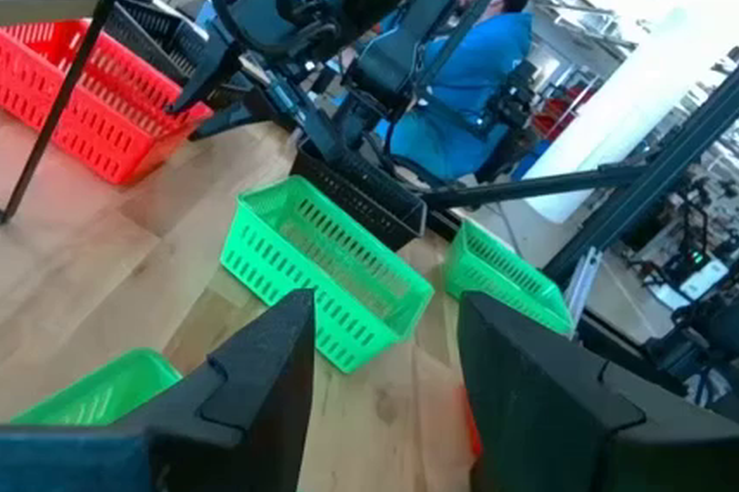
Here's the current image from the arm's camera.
From the fingertips, the distance to the green basket at 290,258 comes to 0.283 metres.
The red basket at 118,132 is positioned to the gripper's left.
